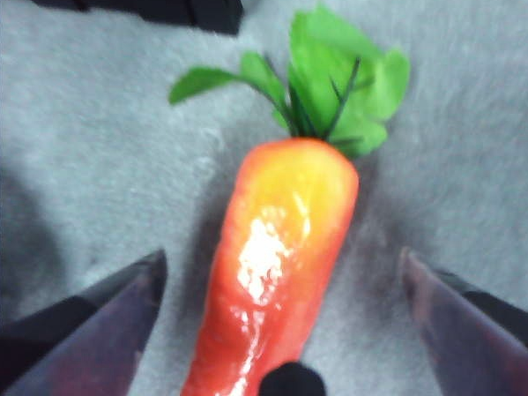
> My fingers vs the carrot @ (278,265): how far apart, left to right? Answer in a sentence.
Seen from the wrist camera, the carrot @ (278,265) is offset from the fingertips by 0.2 centimeters to the left.
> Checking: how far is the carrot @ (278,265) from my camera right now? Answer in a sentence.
The z-distance from the camera to the carrot @ (278,265) is 11.6 centimeters.
